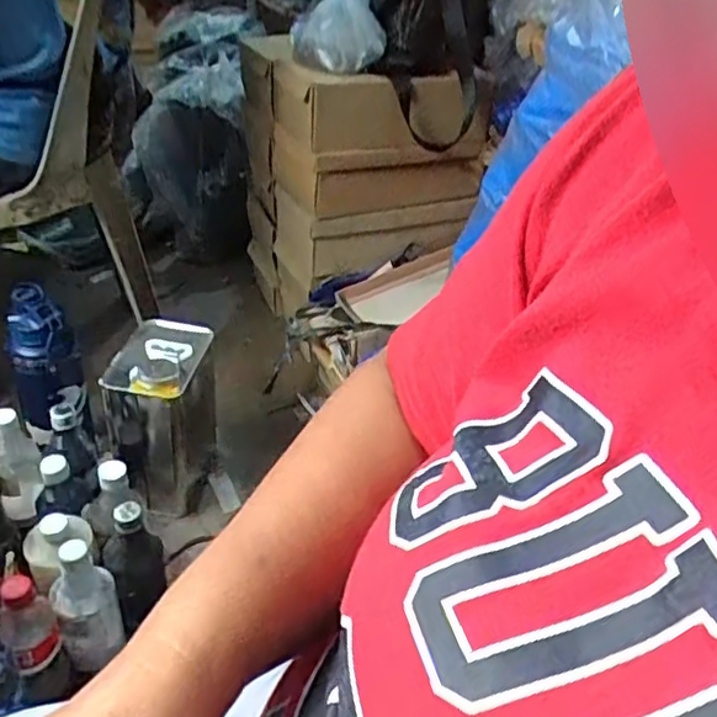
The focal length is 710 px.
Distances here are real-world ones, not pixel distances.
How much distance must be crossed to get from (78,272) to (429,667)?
1476mm

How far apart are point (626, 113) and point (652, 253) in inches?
2.25

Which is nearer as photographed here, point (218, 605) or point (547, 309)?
point (547, 309)

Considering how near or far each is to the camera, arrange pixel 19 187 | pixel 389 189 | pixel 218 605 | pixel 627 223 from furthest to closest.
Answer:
pixel 389 189
pixel 19 187
pixel 218 605
pixel 627 223

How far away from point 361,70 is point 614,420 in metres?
1.003

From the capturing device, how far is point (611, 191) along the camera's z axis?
0.224 metres

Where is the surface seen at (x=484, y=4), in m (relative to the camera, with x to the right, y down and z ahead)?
(0.203, -0.571, 1.137)

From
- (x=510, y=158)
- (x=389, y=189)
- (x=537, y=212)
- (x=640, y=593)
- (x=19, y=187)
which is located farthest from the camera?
(x=389, y=189)

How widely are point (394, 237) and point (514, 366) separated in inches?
39.02

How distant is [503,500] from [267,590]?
0.401 ft

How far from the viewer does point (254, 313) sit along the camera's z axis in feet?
4.766

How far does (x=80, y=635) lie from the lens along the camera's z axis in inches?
30.65

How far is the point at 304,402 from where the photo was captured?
1.221 m

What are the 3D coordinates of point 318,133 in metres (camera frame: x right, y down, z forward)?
(-0.059, -0.334, 1.047)

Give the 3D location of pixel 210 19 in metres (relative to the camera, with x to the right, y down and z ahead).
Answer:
(-0.336, -0.768, 1.597)

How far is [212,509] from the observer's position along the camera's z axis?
41.20 inches

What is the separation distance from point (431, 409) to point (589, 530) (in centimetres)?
13.3

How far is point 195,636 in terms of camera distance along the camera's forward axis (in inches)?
10.45

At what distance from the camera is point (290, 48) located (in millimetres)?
1191

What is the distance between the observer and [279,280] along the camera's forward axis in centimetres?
142.7

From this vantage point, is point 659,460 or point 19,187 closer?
point 659,460

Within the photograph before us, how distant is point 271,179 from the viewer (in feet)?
4.249

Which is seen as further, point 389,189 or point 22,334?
point 389,189
